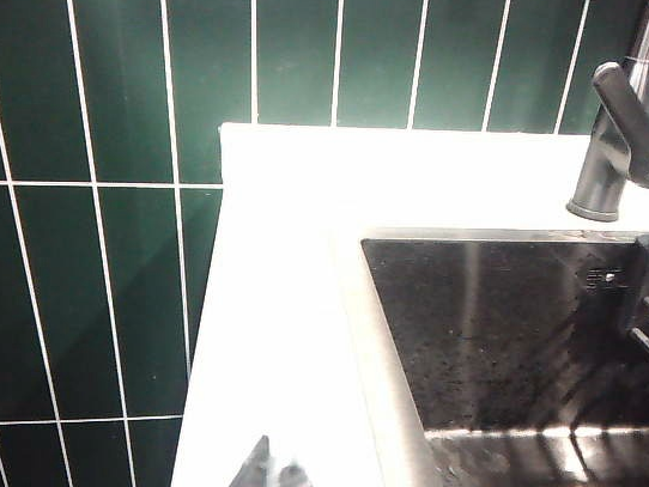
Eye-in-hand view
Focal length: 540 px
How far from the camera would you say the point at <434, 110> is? 0.539 m
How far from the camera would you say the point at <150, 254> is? 0.571 m
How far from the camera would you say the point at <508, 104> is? 0.543 m
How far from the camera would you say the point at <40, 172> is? 0.524 m
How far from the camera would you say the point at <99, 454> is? 0.682 m
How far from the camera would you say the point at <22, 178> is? 0.525 m
